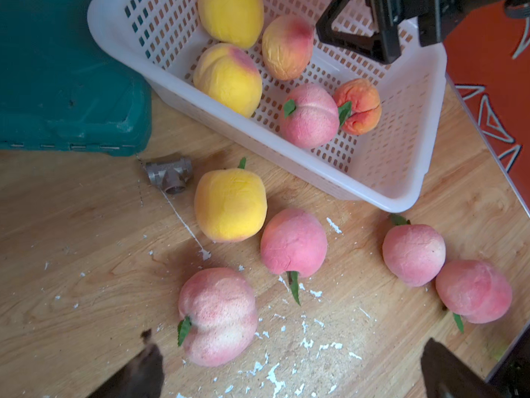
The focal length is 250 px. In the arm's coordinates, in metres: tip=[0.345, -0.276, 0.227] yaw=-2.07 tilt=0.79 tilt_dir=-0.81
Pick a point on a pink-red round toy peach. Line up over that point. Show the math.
Pink-red round toy peach: pixel (217, 300)
Where the gripper would land: (238, 320)
Offset right in the image ≈ -0.020 m
Offset up in the image ≈ 0.015 m
Image right, in the arm's axes = (cos(yaw), sin(yaw)) = (cos(-2.07), sin(-2.07)) = (-0.479, -0.878)
Image up, in the arm's axes = (-sin(yaw), cos(yaw)) = (0.878, -0.479)
Move = offset right * image right + offset up * image up = -0.020 * (-0.479, -0.878) + 0.015 * (0.878, -0.479) = (0.023, 0.010) m
New position = tip + move = (0.345, -0.276) + (0.023, 0.010) = (0.368, -0.266) m
Length of the move = sqrt(0.023^2 + 0.010^2) = 0.025 m
Already lined up (within 0.02 m)? 0.025 >= 0.02, so no
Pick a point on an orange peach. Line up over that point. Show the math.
Orange peach: pixel (358, 91)
Where the gripper would land: (238, 320)
Offset right in the image ≈ 0.140 m
Offset up in the image ≈ 0.253 m
Image right, in the arm's axes = (cos(yaw), sin(yaw)) = (cos(-2.07), sin(-2.07)) = (-0.479, -0.878)
Image up, in the arm's axes = (-sin(yaw), cos(yaw)) = (0.878, -0.479)
Move = offset right * image right + offset up * image up = 0.140 * (-0.479, -0.878) + 0.253 * (0.878, -0.479) = (0.155, -0.244) m
New position = tip + move = (0.345, -0.276) + (0.155, -0.244) = (0.500, -0.520) m
Length of the move = sqrt(0.155^2 + (-0.244)^2) = 0.289 m
Already lined up (within 0.02 m)? 0.289 >= 0.02, so no
